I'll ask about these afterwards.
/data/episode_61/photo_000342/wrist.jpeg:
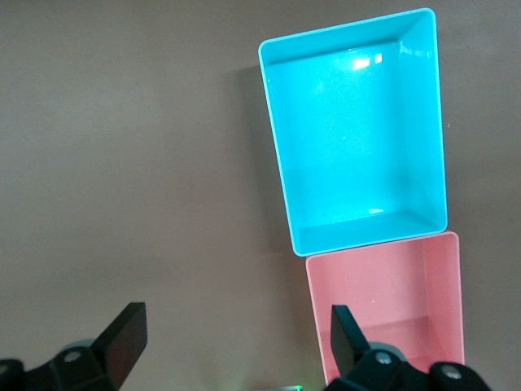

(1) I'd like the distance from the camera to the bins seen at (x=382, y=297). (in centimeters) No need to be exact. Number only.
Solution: 61
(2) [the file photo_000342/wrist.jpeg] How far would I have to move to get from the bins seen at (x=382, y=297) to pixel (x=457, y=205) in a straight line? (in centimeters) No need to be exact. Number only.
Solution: 22
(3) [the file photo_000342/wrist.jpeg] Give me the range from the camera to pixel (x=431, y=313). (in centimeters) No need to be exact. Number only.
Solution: 61
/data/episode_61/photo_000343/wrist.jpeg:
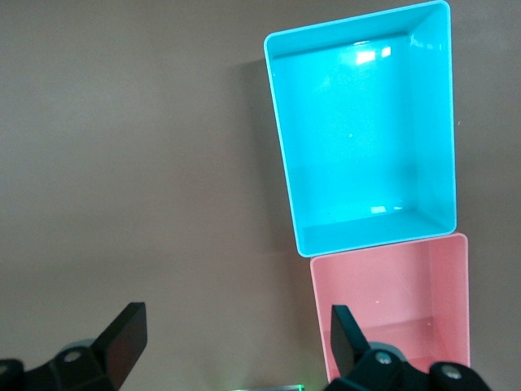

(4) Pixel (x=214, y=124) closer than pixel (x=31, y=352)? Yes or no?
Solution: yes
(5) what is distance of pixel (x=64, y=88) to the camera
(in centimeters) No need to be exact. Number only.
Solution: 52
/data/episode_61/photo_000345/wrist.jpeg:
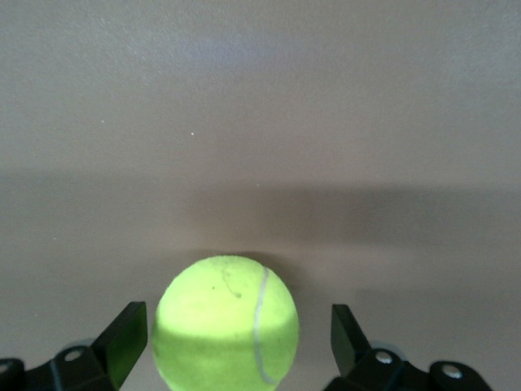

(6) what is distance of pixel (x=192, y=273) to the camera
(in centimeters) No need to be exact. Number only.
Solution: 15
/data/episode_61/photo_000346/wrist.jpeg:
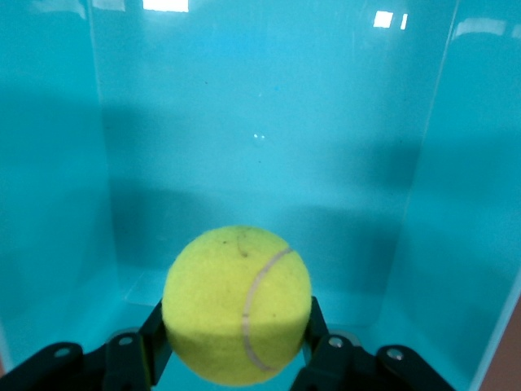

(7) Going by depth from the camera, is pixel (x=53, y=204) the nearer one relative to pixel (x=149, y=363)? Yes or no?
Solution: no
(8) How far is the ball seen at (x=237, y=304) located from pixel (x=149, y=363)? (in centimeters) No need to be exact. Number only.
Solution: 4
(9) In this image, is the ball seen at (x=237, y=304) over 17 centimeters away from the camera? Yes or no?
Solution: no
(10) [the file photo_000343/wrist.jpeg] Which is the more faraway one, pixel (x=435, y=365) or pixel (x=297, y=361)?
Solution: pixel (x=297, y=361)
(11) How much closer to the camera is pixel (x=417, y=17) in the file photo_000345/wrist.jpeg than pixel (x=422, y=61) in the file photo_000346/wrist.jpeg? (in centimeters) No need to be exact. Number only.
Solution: 5
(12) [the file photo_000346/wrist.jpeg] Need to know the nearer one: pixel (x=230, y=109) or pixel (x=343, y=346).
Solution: pixel (x=343, y=346)
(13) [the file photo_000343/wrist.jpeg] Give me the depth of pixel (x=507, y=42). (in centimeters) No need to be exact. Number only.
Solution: 49
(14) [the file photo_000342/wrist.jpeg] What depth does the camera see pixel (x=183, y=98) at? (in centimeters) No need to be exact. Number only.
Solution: 54
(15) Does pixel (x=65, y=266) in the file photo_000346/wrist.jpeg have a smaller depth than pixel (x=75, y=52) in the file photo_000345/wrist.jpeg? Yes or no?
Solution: no
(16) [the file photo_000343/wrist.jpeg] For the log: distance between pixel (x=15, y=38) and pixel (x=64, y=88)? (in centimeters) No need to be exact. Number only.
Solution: 10
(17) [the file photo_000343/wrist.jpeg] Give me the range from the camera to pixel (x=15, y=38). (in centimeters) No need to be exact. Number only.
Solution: 50
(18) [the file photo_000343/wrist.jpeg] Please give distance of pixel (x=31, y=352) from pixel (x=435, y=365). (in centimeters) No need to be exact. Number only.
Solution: 81
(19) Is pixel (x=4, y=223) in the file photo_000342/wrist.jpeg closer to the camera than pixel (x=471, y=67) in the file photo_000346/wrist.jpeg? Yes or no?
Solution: no
